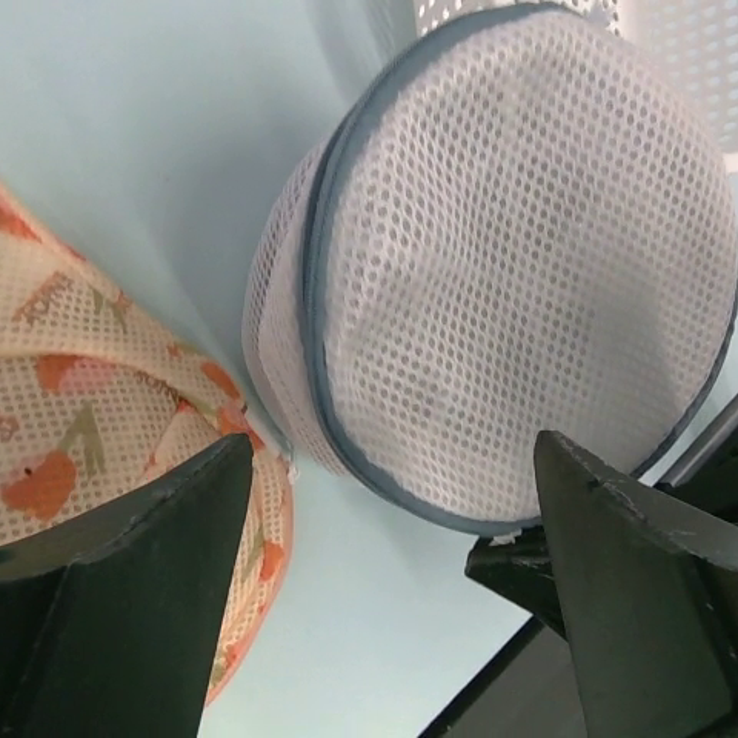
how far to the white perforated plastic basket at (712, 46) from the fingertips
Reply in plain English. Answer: The white perforated plastic basket at (712, 46) is 38.9cm away.
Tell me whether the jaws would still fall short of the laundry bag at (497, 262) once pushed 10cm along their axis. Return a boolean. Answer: False
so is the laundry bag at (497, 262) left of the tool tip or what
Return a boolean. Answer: False
